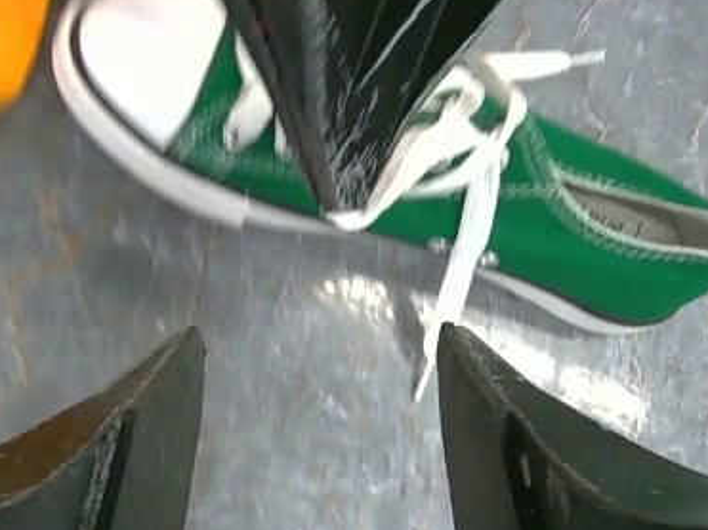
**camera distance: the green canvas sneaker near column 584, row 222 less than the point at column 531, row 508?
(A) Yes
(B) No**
B

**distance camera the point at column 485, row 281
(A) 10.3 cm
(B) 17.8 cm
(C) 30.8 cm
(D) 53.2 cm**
C

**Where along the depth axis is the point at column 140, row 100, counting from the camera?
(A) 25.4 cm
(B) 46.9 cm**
A

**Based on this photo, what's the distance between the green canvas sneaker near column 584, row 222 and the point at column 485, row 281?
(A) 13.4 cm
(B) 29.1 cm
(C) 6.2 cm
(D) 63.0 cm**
C

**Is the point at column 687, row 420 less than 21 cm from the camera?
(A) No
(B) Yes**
A

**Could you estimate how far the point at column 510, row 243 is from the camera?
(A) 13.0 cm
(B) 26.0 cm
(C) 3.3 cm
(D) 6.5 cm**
B

